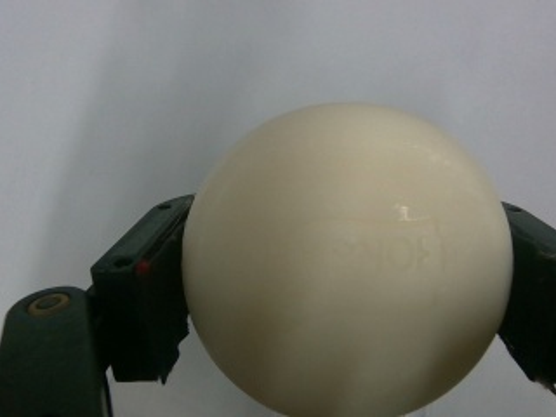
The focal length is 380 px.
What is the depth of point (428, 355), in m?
0.072
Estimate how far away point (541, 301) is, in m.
0.073
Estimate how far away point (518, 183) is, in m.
0.154
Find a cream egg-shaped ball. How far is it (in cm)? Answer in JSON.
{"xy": [348, 238], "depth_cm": 6.7}
